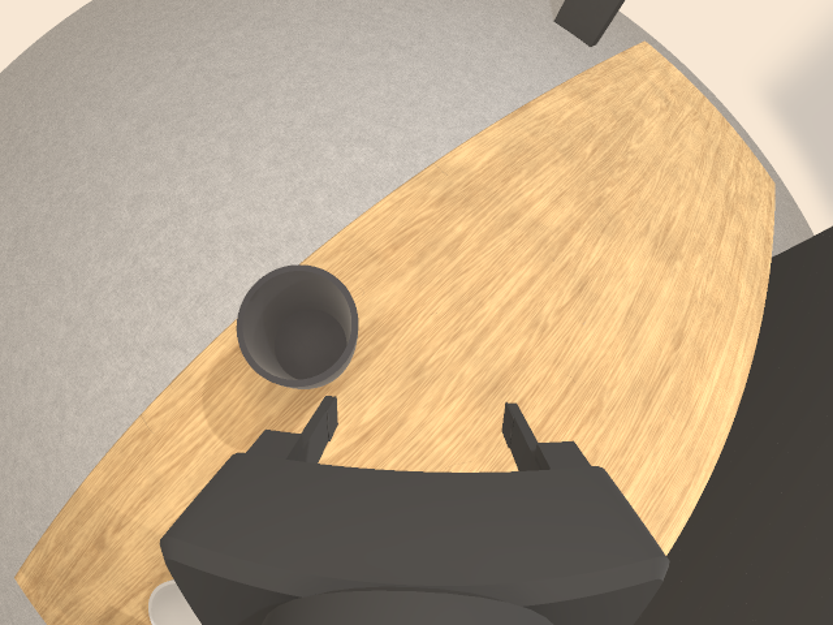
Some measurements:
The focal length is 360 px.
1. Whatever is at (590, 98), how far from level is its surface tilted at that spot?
0 deg
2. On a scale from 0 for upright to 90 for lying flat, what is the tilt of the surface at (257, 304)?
1 deg
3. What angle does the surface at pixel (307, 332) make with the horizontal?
0 deg
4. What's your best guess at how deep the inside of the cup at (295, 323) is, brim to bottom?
0.08m
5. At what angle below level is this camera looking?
72 deg
